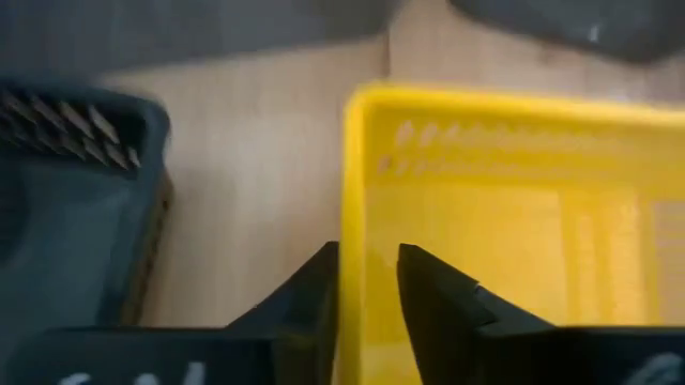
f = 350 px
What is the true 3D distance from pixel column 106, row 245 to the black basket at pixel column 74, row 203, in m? 0.019
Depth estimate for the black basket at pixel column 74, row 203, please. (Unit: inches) 4.8
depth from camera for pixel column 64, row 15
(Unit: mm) 130
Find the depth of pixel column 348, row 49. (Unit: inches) 5.7
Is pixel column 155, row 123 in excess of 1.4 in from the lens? Yes.
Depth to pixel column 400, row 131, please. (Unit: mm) 102
